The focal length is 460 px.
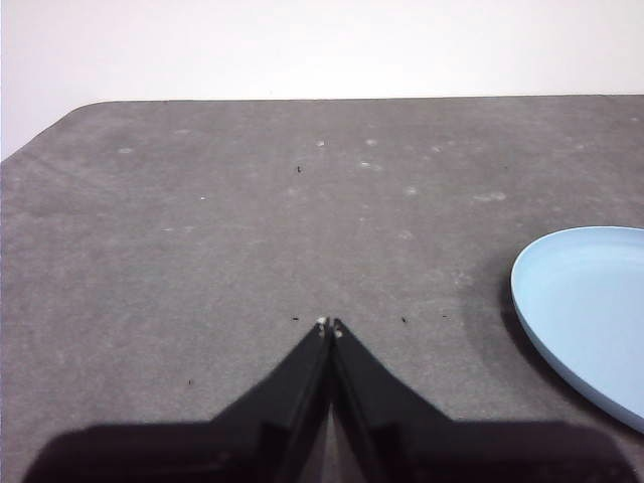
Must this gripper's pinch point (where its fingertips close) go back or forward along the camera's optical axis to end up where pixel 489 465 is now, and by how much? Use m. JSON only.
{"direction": "back", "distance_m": 0.081}

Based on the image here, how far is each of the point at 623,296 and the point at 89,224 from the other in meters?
0.436

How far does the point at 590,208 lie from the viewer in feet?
1.450

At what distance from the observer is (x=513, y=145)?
57.9 centimetres

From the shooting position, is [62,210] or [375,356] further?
[62,210]

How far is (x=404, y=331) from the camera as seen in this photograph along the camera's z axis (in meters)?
0.301

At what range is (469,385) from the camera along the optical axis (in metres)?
0.264

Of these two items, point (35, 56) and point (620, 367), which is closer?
point (620, 367)

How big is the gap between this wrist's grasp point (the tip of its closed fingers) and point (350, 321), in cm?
17.8

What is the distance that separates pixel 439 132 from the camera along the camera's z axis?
24.34 inches

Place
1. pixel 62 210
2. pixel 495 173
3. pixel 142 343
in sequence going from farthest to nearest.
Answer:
pixel 495 173, pixel 62 210, pixel 142 343

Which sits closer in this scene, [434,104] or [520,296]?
[520,296]

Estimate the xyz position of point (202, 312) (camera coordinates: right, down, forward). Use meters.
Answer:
(-0.088, 0.048, 0.316)

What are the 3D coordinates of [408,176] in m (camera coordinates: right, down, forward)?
(0.086, -0.073, 0.503)

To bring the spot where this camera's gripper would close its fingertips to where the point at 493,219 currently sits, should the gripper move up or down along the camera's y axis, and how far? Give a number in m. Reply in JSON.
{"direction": "up", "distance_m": 0.048}

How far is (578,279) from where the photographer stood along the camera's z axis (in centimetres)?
34.1

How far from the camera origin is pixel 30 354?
0.283m

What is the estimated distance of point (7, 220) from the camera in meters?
0.419

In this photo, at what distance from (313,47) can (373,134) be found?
0.203 metres

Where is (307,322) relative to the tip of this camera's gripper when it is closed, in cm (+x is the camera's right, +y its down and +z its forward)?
(-1.5, 2.7, 17.5)

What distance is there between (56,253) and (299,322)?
217mm

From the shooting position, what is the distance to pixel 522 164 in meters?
0.531

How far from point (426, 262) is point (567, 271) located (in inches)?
4.07

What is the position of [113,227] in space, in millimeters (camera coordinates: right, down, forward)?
(-193, -13, 408)

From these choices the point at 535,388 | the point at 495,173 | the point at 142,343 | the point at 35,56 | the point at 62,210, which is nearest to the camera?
the point at 535,388

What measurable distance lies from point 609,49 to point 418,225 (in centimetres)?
57.2

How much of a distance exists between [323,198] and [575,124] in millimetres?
416
